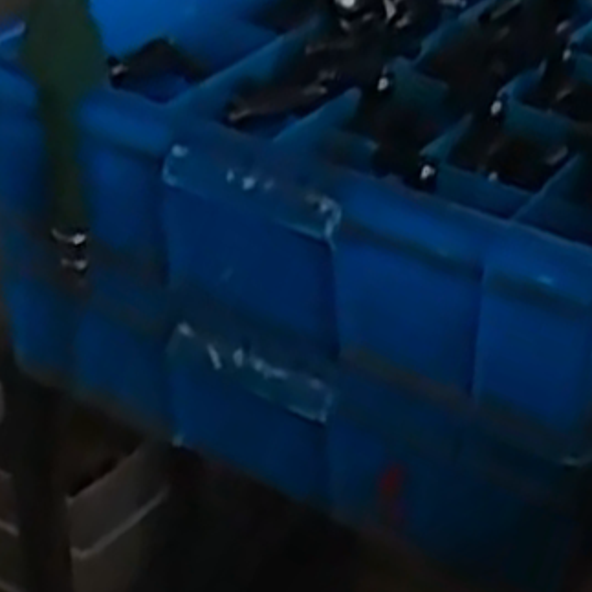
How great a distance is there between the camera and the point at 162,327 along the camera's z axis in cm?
85.6

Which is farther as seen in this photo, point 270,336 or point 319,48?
point 319,48

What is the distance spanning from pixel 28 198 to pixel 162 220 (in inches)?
3.52

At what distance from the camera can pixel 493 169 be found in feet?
2.67

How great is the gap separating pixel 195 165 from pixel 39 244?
139mm

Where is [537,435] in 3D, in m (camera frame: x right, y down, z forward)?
(0.125, 0.072, 0.718)

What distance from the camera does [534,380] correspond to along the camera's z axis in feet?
2.27

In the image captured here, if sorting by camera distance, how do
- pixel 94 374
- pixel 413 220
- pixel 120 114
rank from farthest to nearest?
pixel 94 374 > pixel 120 114 > pixel 413 220

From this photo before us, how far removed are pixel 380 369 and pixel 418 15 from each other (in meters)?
0.34

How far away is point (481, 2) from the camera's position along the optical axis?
102.1cm

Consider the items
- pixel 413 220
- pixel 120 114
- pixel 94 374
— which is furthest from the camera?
pixel 94 374

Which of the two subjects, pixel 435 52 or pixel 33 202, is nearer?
pixel 33 202

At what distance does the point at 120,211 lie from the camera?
0.84 meters

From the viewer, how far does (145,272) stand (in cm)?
84.7

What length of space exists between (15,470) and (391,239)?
0.71m

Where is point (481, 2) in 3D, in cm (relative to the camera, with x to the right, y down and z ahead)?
(13.4, -21.1, 102.1)

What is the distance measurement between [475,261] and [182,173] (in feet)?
0.61

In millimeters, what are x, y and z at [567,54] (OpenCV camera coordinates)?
(182, -162, 945)

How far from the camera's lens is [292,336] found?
0.79 meters

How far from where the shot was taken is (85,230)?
2.732ft

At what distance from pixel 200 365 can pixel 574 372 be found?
26.6 centimetres

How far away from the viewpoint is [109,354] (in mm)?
898

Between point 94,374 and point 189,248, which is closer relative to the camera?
point 189,248
